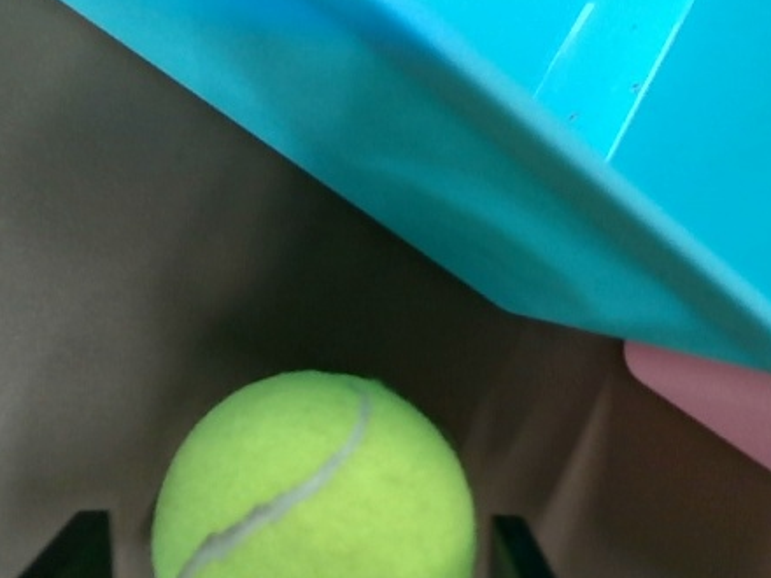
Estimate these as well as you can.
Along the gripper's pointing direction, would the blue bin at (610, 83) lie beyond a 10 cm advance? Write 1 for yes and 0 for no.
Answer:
0
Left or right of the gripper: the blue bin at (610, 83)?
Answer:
Right.
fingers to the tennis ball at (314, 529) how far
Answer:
About 5 cm.
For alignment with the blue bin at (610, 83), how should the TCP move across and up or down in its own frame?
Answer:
9 cm to the right, then 12 cm up.
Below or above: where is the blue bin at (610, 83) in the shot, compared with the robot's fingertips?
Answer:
Above.
